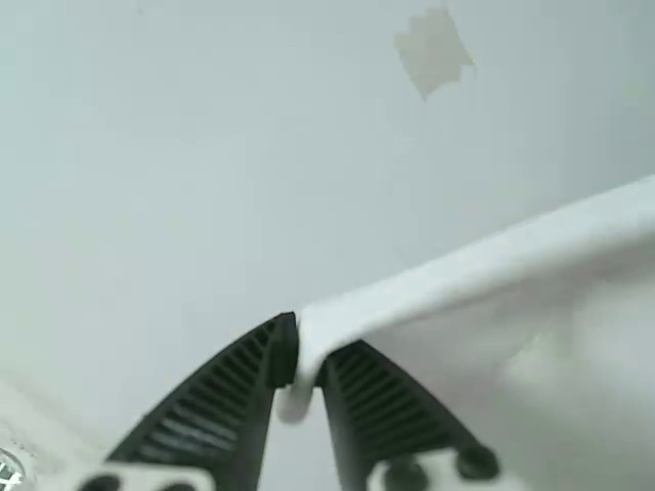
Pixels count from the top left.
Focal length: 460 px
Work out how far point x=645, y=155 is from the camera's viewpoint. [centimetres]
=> 49 centimetres
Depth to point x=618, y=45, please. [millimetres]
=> 446 millimetres
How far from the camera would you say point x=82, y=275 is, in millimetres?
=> 427 millimetres
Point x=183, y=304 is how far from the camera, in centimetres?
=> 45 centimetres
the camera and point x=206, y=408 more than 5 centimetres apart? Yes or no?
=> yes
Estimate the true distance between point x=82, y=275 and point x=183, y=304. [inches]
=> 4 inches
